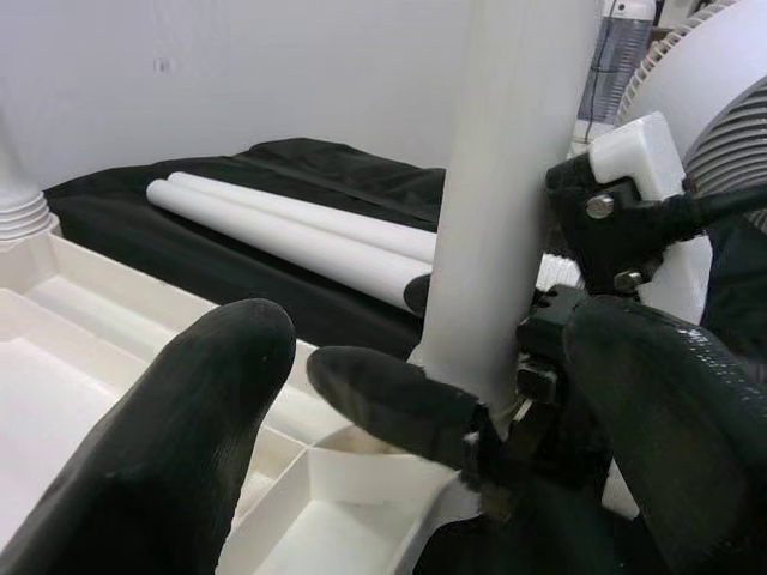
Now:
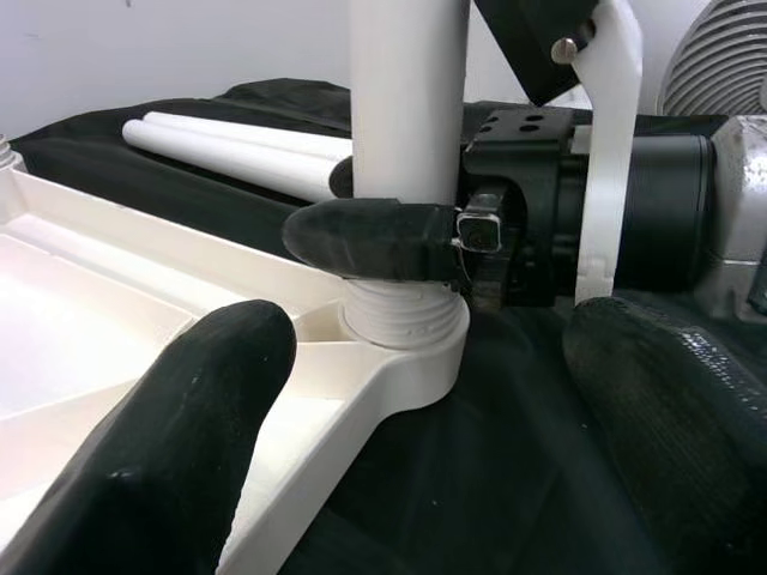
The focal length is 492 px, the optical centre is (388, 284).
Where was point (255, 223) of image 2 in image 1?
[286, 305]
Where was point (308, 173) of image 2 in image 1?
[339, 253]
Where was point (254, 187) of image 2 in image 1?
[281, 261]
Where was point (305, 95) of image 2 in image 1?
[325, 158]
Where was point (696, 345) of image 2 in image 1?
on the gripper
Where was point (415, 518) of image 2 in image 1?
out of view
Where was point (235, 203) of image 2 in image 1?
[264, 280]
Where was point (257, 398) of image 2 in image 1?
on the gripper
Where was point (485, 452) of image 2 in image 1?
out of view
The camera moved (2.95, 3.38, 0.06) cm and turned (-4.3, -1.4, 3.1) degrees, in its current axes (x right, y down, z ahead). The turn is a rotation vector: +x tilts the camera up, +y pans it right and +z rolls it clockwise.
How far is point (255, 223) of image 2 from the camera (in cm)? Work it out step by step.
Match in image 1: (286, 305)
Lens distortion: small
Corrected for the turn = (286, 305) rotated by (4.3, 1.4, -3.1) degrees = (299, 273)
Shift in y = 273 − 223 = 50 px
Pixels from centre = 273 − 284 = -11 px
Depth = (focal length × move down − pixels from centre × move ahead) ÷ shift = (492 × 3.38 − (-11) × 0.06) ÷ 50 = (1662.96 − (-0.66)) ÷ 50 = 1663.62 ÷ 50 = 33.3 cm
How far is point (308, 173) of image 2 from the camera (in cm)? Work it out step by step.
Match in image 1: (339, 253)
Lens distortion: small
Corrected for the turn = (339, 253) rotated by (4.3, 1.4, -3.1) degrees = (348, 218)
Shift in y = 218 − 173 = 45 px
Pixels from centre = 218 − 284 = -66 px
Depth = (focal length × move down − pixels from centre × move ahead) ÷ shift = (492 × 3.38 − (-66) × 0.06) ÷ 45 = (1662.96 − (-3.96)) ÷ 45 = 1666.92 ÷ 45 = 37.0 cm
